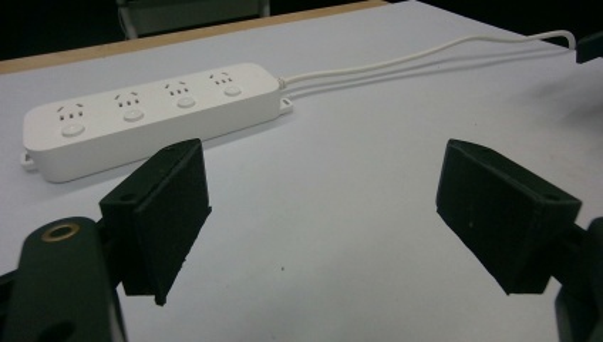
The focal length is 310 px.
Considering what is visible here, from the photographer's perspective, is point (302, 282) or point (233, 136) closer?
point (302, 282)

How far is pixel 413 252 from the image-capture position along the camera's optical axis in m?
0.200

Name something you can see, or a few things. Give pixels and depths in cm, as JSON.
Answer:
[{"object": "power strip", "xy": [148, 117], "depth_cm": 24.1}]

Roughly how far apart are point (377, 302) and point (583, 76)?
18.07 inches

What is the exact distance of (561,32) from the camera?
1.452 ft

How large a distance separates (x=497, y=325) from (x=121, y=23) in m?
1.905

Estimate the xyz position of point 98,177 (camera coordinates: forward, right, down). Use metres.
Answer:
(0.237, -0.157, 0.005)

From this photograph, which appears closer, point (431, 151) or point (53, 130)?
point (53, 130)

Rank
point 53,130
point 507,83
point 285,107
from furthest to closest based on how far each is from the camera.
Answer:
point 507,83 → point 285,107 → point 53,130

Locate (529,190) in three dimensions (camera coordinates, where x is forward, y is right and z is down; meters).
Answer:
(0.072, 0.054, 0.004)

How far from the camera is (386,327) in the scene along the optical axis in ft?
0.540

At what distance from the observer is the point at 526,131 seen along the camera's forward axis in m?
0.309

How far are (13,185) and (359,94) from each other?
321 mm

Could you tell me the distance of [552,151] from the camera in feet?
0.939

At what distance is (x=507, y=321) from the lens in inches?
6.65

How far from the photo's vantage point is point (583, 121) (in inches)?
12.83

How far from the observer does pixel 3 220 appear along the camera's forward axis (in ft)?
0.674

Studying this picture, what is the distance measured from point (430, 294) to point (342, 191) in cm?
9.3
